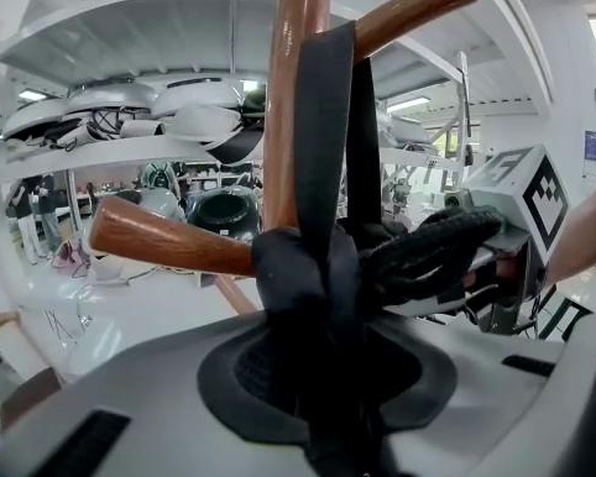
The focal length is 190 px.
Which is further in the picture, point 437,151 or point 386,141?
point 437,151

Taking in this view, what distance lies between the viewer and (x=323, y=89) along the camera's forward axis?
0.070 metres

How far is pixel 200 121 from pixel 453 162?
95.9cm

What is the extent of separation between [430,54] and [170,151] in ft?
3.138

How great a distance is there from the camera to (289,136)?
0.277ft

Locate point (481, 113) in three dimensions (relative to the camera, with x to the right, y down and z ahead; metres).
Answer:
(3.439, -2.327, 2.034)

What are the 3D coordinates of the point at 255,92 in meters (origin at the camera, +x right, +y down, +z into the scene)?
(-0.161, -0.489, 0.523)

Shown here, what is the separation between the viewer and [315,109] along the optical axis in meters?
0.074

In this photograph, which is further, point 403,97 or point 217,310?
point 403,97

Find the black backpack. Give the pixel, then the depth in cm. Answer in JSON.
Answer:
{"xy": [299, 270], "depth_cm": 8.7}

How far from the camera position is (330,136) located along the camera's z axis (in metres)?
0.078

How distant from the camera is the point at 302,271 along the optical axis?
86 millimetres

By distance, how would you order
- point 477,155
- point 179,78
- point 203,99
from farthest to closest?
1. point 477,155
2. point 179,78
3. point 203,99

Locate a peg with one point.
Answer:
(418, 5)

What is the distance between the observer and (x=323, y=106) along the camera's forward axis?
0.073 m

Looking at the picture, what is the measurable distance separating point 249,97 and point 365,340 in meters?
0.730

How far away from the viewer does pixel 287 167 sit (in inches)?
3.56

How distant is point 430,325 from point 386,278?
0.103 ft

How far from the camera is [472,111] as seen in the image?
7.177 feet
